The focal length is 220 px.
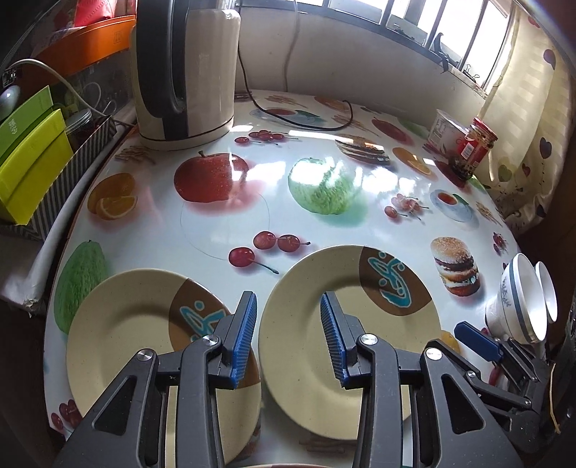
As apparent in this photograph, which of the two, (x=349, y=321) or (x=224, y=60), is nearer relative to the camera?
(x=349, y=321)

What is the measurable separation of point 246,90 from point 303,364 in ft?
1.589

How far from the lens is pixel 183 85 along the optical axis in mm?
173

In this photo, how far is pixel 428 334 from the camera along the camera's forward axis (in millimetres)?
144

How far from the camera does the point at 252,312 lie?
0.106 m

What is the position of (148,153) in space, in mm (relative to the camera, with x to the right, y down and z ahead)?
(-178, -113, 228)

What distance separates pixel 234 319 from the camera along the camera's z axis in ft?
0.304

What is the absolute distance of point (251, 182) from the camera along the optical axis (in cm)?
22.3

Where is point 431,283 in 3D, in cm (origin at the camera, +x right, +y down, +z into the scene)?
(15.1, 4.4, 19.1)

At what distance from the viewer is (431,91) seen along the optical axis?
402mm

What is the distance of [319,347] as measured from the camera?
138mm

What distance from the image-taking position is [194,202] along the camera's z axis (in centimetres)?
19.7

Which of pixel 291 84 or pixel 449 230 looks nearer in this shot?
pixel 449 230

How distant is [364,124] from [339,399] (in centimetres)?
44.0

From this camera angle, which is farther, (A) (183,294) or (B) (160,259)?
(B) (160,259)

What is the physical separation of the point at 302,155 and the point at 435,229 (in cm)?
19.7

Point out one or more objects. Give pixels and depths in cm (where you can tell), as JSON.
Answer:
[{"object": "curtain", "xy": [533, 108]}, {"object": "smaller white bowl", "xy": [547, 295]}, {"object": "cream electric kettle", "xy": [184, 72], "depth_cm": 16.2}, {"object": "striped basket", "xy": [59, 190]}]

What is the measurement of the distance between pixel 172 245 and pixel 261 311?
0.093 m
